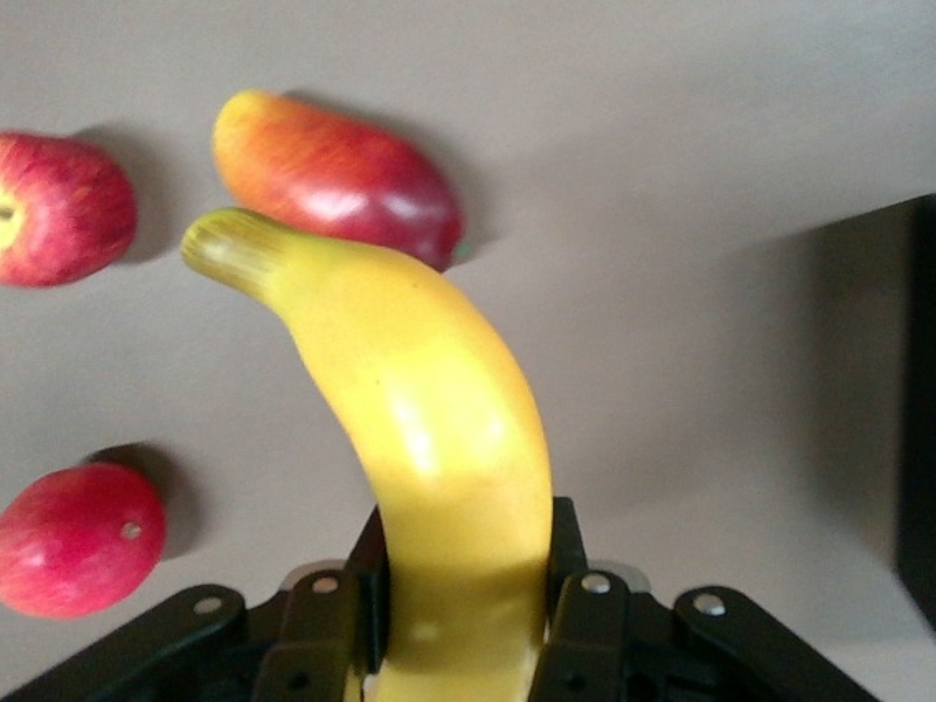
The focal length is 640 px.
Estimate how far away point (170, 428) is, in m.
0.360
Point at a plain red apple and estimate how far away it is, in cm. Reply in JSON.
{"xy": [71, 537], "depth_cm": 31.0}
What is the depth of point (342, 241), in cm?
14.2
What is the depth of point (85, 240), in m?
0.281
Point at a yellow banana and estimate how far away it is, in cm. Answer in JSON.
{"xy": [426, 422], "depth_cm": 12.2}
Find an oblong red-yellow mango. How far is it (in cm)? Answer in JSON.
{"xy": [335, 182], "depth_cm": 26.6}
